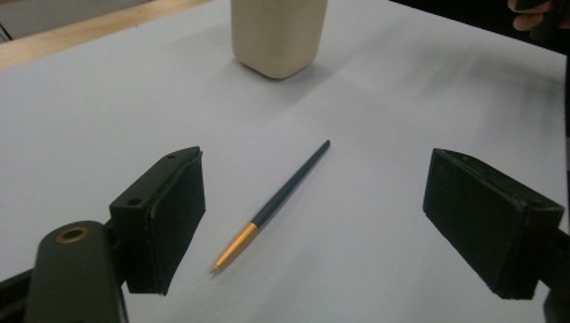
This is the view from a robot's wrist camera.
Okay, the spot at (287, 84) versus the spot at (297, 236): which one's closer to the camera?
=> spot at (297, 236)
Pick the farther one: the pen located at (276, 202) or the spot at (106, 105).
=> spot at (106, 105)
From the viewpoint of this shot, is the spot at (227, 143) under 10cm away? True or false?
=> false
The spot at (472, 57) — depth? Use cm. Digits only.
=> 41.8
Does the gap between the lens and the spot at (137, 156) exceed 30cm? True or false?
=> false
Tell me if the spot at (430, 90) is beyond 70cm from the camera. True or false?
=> false
